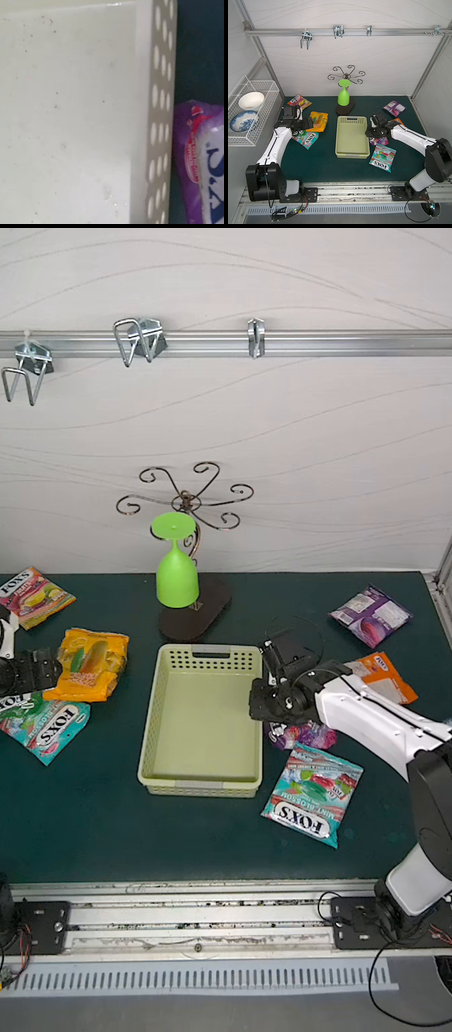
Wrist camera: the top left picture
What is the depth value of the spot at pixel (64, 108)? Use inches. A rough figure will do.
8 in.

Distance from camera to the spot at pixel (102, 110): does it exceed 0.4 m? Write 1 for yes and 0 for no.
0

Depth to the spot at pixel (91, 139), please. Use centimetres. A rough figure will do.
19 cm.

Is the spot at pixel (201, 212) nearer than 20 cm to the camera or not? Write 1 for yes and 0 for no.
1

